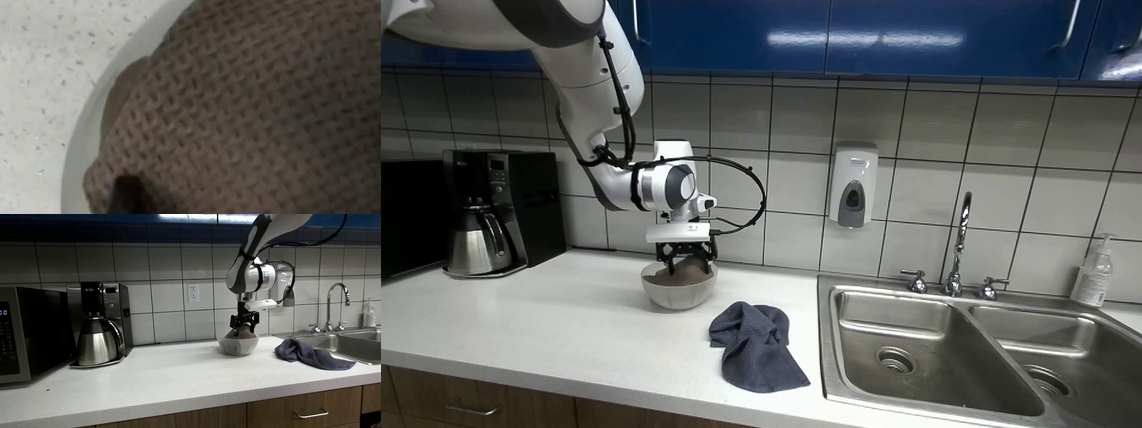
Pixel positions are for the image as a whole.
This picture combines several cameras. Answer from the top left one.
I want the one farther from the camera, the spot at pixel (320, 191) or the spot at pixel (13, 60).
a. the spot at pixel (13, 60) b. the spot at pixel (320, 191)
a. the spot at pixel (13, 60)
Compute the depth of the brown towel at (321, 94) in camera coordinates.
a. 0.530 metres b. 0.138 metres c. 1.040 metres d. 0.270 metres
b. 0.138 metres
I need the actual distance from the brown towel at (321, 94) to the spot at pixel (223, 82), not the on-screen one.
a. 0.004 metres b. 0.027 metres c. 0.007 metres d. 0.014 metres
b. 0.027 metres
Please give distance of the spot at pixel (1, 140) from the spot at pixel (320, 191).
a. 0.093 metres b. 0.181 metres
b. 0.181 metres
I wonder if the spot at pixel (280, 123) is further away from the camera than the spot at pixel (1, 140).
a. Yes b. No
b. No
